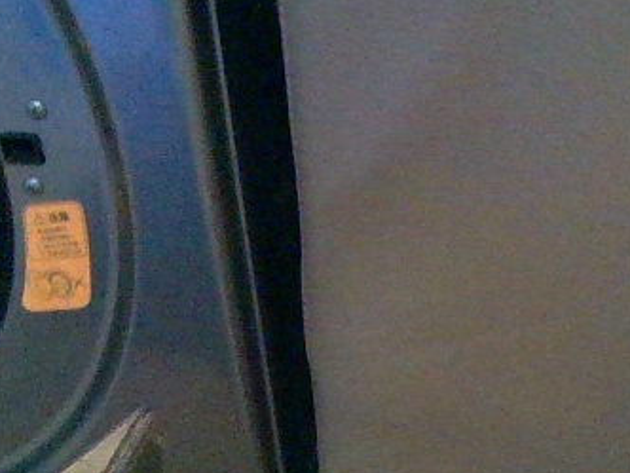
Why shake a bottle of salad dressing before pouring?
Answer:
To mix the separated oil and vinegar
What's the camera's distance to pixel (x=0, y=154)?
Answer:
30.7 centimeters.
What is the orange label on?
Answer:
It is stuck on a dark grey-blue panel with a curved groove.
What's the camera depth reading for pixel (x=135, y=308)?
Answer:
33.0 centimeters.
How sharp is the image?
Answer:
It is grainy and somewhat blurry, so the small print can't be read.
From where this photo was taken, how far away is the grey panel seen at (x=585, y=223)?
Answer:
28.5 centimeters.
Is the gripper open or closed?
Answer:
Can't tell; no gripper is clearly visible
